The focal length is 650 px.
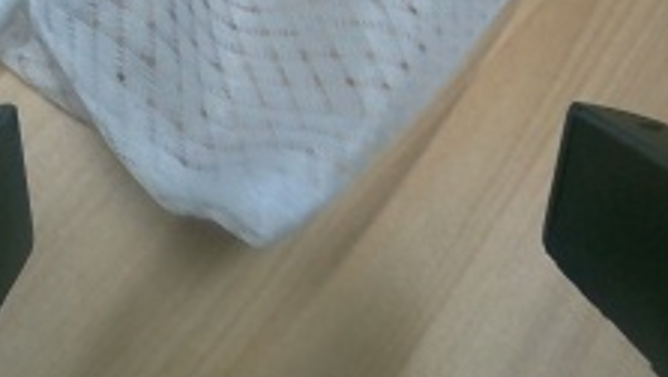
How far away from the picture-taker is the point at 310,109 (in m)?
0.133

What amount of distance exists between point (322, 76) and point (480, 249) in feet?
0.159

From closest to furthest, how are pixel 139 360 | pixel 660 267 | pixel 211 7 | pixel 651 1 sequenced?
pixel 660 267
pixel 139 360
pixel 211 7
pixel 651 1

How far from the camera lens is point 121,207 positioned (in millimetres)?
128

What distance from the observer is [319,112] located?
0.436ft

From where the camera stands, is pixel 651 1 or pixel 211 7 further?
pixel 651 1

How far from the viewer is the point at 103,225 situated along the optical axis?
126mm

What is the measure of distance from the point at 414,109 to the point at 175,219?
0.056 metres

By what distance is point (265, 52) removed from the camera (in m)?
0.140

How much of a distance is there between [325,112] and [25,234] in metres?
0.064

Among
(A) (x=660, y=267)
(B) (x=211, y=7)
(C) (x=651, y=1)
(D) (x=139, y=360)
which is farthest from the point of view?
(C) (x=651, y=1)

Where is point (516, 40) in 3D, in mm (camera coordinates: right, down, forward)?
(42, -35, 158)

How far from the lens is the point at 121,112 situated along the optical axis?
125 mm

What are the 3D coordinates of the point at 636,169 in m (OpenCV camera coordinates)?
(0.037, -0.003, 0.086)

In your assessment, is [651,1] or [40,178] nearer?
[40,178]

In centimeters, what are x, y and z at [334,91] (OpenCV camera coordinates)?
(0.0, -2.0, 13.5)

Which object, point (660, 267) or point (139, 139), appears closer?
point (660, 267)

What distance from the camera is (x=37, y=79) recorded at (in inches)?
5.20

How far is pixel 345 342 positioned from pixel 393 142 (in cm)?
4.4

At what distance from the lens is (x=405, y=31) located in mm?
141

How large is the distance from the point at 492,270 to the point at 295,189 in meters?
0.045

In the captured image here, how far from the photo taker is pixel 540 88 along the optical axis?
0.155m
